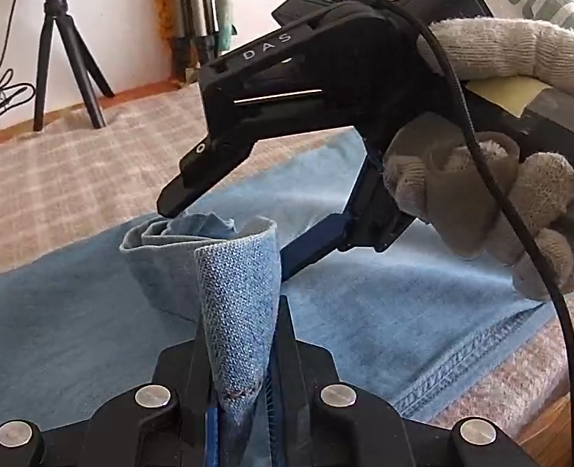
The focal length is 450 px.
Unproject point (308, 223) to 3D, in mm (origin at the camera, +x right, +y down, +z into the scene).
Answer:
(15, -7, 319)

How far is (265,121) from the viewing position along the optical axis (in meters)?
0.172

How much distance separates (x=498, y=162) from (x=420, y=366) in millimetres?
130

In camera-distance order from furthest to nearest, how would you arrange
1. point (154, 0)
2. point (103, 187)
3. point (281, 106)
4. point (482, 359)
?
point (154, 0)
point (103, 187)
point (482, 359)
point (281, 106)

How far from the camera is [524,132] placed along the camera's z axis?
12.7cm

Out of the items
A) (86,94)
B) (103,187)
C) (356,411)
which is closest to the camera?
(356,411)

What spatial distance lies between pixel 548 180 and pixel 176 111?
0.507 metres

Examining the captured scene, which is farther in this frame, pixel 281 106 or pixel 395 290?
pixel 395 290

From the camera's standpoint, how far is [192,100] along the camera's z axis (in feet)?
1.903

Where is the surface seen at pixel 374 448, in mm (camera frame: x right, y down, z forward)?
(14, 35, 67)

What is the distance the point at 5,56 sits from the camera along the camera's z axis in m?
0.520

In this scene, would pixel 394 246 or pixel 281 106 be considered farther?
pixel 394 246

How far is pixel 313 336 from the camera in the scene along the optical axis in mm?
242

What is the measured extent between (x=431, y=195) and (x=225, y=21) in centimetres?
56.0

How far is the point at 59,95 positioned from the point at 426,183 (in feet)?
2.019

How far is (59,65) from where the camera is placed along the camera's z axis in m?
0.566

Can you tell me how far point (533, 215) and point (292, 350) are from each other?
85 millimetres

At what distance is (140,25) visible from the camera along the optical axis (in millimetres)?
606

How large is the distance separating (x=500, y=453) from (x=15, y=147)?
0.596m

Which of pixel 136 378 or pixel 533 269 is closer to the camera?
pixel 533 269

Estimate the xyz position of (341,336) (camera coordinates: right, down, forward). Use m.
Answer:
(0.030, 0.056, 0.242)

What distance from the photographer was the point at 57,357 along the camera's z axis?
24.8 centimetres

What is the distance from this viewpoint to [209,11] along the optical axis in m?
0.590
